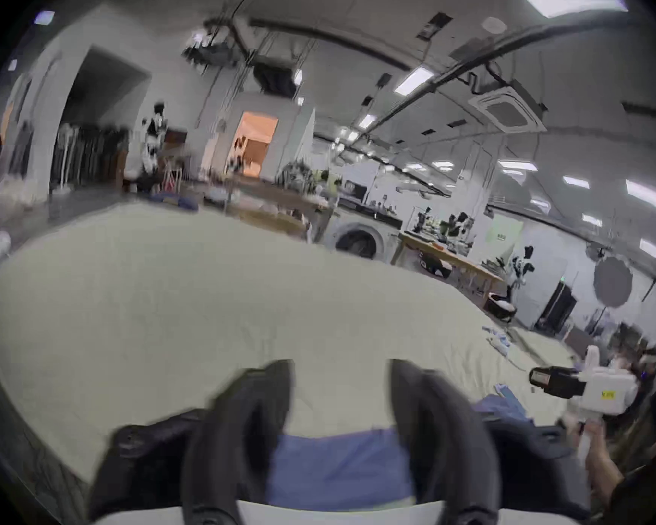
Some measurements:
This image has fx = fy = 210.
[request] Depth estimate for the spot at pixel x=371, y=422, please. Report lengths in feet. Tell me briefly.
[reply] The spot at pixel x=371, y=422 sits about 1.0 feet away.
[request] Depth estimate for the spot at pixel x=421, y=110, please. Report lengths in feet. Tell me briefly.
[reply] The spot at pixel x=421, y=110 sits about 21.2 feet away.
[request] Depth estimate for the spot at pixel x=383, y=267, please. Report lengths in feet. Tell me briefly.
[reply] The spot at pixel x=383, y=267 sits about 4.0 feet away.
[request] Depth estimate for the spot at pixel x=433, y=219, please. Report lengths in feet. Tell me briefly.
[reply] The spot at pixel x=433, y=219 sits about 22.0 feet away.
[request] Depth estimate for the spot at pixel x=497, y=113, please. Report lengths in feet. Tell me briefly.
[reply] The spot at pixel x=497, y=113 sits about 7.3 feet away.
[request] Depth estimate for the spot at pixel x=429, y=136, please. Report lengths in feet. Tell me briefly.
[reply] The spot at pixel x=429, y=136 sits about 26.6 feet away.
